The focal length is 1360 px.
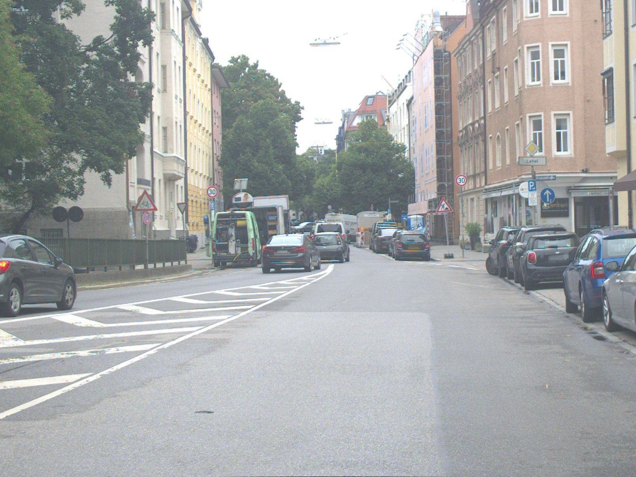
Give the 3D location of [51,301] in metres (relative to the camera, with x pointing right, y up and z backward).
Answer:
(-4.89, -1.14, -25.04)

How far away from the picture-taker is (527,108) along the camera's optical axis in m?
72.3

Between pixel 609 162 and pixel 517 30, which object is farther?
pixel 517 30

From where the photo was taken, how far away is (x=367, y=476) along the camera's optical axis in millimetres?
8413

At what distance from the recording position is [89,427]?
10518mm

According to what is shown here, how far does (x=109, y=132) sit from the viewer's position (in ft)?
151

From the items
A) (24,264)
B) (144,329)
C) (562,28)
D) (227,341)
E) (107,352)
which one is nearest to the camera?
(107,352)

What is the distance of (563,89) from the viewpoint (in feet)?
215

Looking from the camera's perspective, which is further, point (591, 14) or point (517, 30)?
point (517, 30)

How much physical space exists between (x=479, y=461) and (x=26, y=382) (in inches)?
231

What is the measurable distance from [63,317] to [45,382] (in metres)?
11.0

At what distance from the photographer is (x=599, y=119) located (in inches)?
2599

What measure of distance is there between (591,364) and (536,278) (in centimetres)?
2127

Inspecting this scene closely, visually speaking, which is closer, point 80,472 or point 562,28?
point 80,472

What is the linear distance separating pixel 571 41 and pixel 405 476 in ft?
194

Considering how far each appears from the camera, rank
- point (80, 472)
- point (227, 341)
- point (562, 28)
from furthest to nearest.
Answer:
point (562, 28) → point (227, 341) → point (80, 472)

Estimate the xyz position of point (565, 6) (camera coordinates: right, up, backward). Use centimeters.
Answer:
(1198, 1113, -6574)

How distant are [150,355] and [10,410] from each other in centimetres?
497

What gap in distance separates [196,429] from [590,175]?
57102 millimetres

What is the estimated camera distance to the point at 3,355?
16.6 m

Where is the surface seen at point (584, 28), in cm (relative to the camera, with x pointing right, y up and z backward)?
(1282, 1008, -6554)

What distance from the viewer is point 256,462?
8.98 meters

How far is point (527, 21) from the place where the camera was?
236 ft
